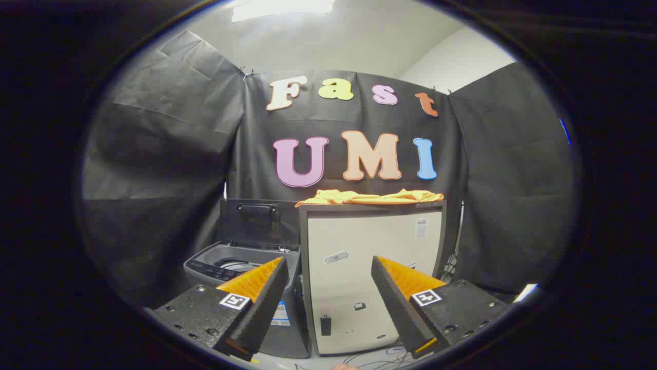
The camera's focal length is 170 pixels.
[request] Estimate how far from the lens the spot at pixel (312, 292) is.
(1) 735mm
(2) 341mm
[reply] (2)
[request] Let me know whether the spot at pixel (449, 159) is farther from the camera than 700mm.
(1) No
(2) Yes
[reply] (2)
[request] Please estimate how far the spot at pixel (372, 163) lies from the spot at pixel (418, 208).
(1) 849mm
(2) 360mm
(3) 1303mm
(4) 553mm
[reply] (4)
[request] Estimate the distance between the camera and the spot at pixel (372, 163).
(1) 572mm
(2) 878mm
[reply] (2)
